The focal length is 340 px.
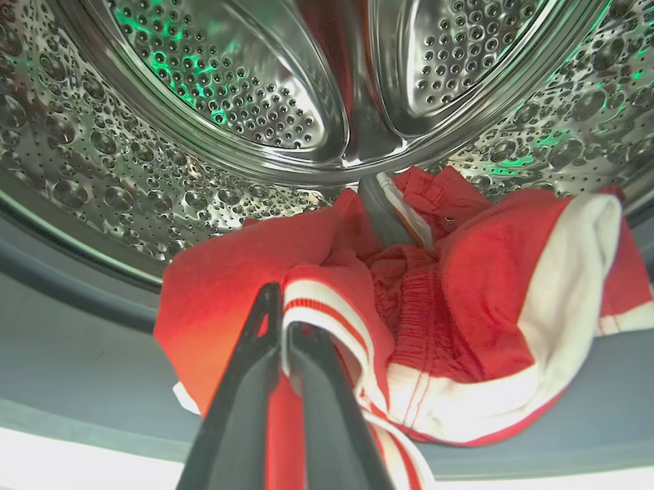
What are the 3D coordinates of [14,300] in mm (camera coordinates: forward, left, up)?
(133, 143, -26)

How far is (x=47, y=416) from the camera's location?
0.118 m

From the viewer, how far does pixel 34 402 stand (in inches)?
4.64

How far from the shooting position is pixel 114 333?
0.163 metres

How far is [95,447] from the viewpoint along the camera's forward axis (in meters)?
0.124

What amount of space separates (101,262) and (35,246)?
3.4 cm

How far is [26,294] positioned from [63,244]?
1.42 inches

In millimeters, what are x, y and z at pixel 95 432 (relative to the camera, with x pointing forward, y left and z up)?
(127, 97, -80)

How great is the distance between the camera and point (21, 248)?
0.145 meters

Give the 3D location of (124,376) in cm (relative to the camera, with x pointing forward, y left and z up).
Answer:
(15.2, 9.9, -6.5)

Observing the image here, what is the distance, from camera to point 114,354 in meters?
0.156

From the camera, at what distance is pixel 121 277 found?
0.183 meters

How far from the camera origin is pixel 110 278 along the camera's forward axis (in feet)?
0.584

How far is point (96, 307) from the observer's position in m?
0.163
